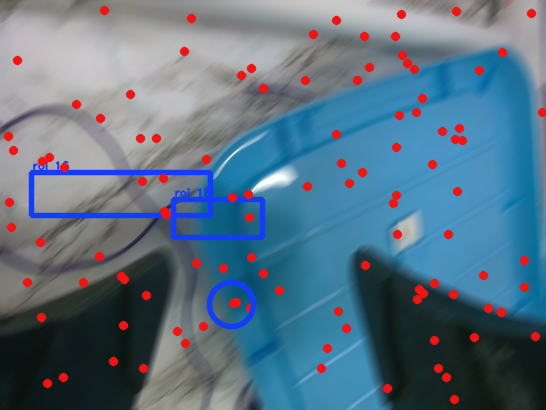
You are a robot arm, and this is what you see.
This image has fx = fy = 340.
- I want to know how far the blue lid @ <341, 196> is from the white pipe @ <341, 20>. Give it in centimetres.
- It's about 11.0 cm.
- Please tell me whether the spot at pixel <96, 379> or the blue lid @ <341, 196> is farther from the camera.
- Looks like the blue lid @ <341, 196>.
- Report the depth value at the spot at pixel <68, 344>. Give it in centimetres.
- The depth is 7.0 cm.
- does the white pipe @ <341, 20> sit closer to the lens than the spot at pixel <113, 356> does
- No
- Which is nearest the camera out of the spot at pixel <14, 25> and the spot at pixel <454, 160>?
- The spot at pixel <14, 25> is in front.
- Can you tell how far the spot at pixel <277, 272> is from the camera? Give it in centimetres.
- I'd say 17.7 cm.
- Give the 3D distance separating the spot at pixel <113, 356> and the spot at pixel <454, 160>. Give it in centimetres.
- That's roughly 21.1 cm.
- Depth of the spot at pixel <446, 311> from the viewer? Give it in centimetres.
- 7.2 cm or so.
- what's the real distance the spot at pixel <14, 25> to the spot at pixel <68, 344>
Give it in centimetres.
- It comes to 15.9 cm.
